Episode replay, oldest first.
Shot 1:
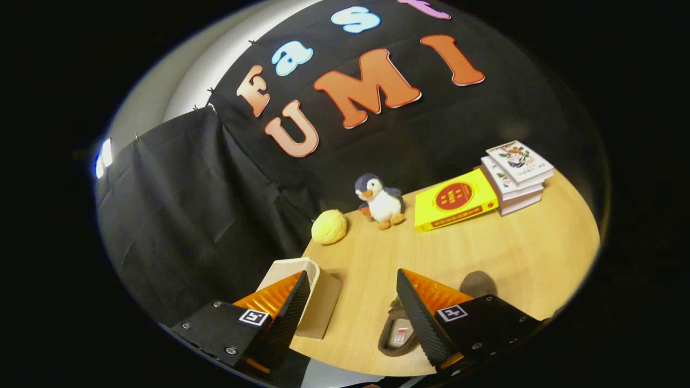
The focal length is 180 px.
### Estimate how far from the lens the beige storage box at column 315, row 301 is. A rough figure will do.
38 centimeters.

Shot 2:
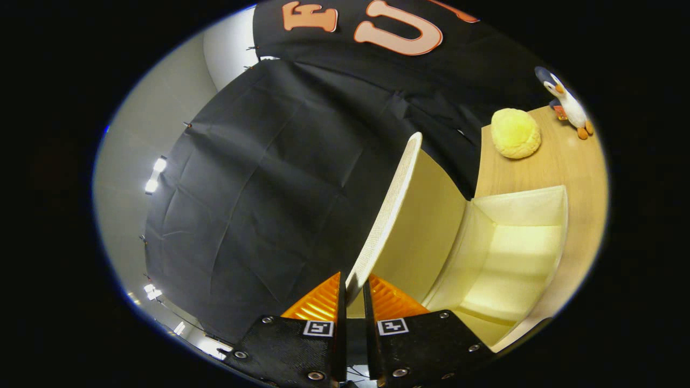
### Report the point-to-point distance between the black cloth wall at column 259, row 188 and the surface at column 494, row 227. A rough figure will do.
79 centimeters.

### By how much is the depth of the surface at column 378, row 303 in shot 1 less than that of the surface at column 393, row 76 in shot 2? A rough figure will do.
26 centimeters.

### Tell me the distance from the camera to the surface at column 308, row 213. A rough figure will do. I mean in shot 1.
125 centimeters.

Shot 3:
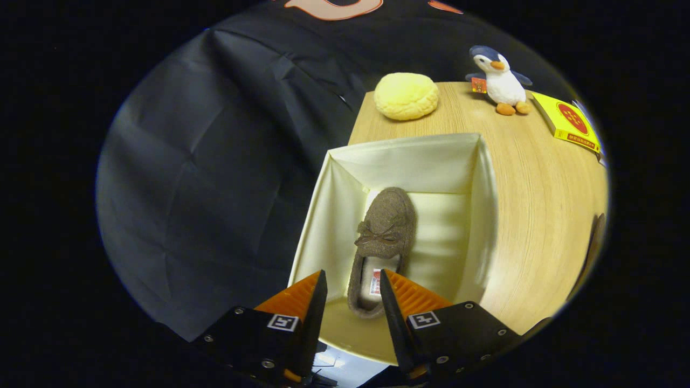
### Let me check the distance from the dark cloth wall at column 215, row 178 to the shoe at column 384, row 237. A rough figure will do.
59 centimeters.

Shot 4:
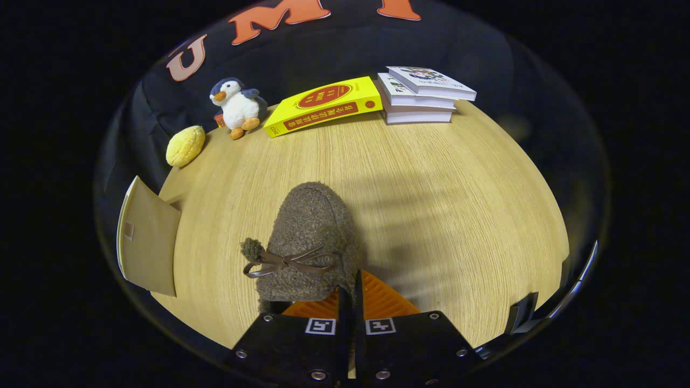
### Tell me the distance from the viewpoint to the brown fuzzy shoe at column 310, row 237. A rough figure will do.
13 centimeters.

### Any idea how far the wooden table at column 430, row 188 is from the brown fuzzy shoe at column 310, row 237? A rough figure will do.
18 centimeters.

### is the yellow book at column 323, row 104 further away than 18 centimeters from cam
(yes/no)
Yes.

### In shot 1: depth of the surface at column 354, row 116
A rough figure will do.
68 centimeters.

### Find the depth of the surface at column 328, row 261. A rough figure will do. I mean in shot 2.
69 centimeters.

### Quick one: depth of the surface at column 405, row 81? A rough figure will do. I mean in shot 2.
65 centimeters.

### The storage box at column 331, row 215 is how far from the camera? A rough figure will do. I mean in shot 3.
26 centimeters.

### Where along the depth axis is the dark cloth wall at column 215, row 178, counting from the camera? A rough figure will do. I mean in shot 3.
48 centimeters.

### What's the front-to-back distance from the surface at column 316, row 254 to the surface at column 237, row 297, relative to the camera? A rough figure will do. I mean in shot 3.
28 centimeters.

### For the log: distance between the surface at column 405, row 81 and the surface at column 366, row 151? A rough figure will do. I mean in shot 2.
49 centimeters.

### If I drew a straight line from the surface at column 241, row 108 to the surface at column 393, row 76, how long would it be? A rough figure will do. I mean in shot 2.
77 centimeters.

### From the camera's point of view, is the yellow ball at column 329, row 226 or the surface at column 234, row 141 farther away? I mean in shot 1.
The surface at column 234, row 141.

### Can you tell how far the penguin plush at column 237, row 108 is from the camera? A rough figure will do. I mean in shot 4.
34 centimeters.

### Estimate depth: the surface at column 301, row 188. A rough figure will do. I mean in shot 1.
116 centimeters.

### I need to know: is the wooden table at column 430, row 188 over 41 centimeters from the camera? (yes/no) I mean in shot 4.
No.

